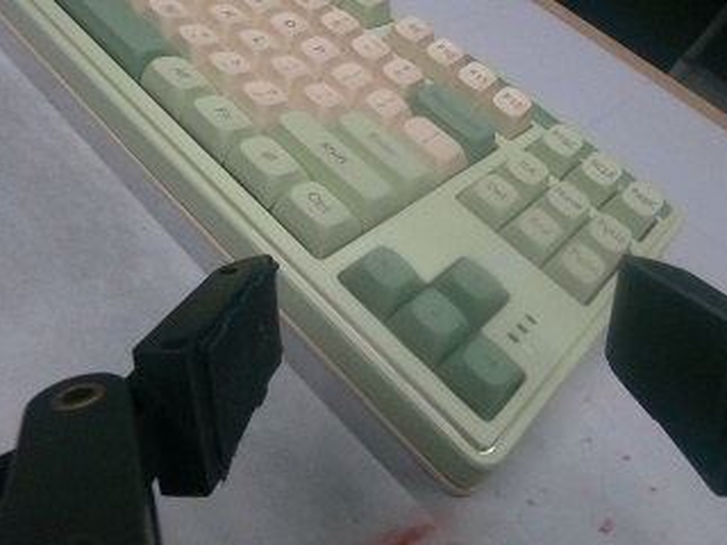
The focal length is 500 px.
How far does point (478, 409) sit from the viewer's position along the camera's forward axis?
127 mm

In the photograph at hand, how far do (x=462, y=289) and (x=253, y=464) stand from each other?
73 mm

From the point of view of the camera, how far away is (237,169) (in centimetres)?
15.8

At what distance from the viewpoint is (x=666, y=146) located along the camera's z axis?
0.980ft

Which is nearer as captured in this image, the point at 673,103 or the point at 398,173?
the point at 398,173

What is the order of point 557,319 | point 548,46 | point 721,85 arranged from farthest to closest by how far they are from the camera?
point 721,85, point 548,46, point 557,319

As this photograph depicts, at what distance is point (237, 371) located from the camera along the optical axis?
80 mm

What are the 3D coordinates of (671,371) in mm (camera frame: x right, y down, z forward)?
(52, 17, 79)

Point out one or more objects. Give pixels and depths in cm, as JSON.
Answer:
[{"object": "keyboard", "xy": [380, 146], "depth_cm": 17.1}]

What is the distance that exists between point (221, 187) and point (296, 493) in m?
0.091

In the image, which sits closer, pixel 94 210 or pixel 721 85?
pixel 94 210

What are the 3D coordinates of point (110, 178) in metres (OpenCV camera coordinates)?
(-0.085, -0.032, 0.173)

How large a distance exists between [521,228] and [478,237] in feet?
0.050

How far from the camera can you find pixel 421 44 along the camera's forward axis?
0.213 meters

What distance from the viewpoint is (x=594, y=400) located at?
6.52 inches

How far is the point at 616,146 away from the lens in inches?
11.08

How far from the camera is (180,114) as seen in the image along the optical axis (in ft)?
0.550

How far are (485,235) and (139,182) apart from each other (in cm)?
11.9
